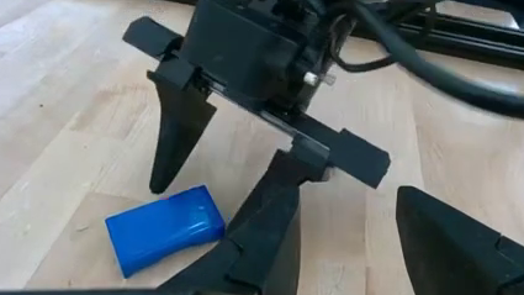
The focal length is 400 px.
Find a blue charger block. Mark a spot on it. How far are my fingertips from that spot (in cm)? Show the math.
Where the fingertips would meet: at (347, 200), depth ≈ 11.0 cm
Blue charger block: at (174, 224), depth ≈ 24.0 cm
Forward = object depth - fingertip depth = 24.0 - 11.0 = 13.0 cm
Right of the fingertips ≈ -9.2 cm
Down from the fingertips ≈ 3.8 cm
Total distance = sqrt(forward^2 + right^2 + down^2) = sqrt(13.0^2 + (-9.2)^2 + 3.8^2) = 16.4 cm
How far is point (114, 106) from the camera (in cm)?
32.4
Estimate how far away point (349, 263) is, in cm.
25.3
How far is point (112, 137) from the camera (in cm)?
29.9
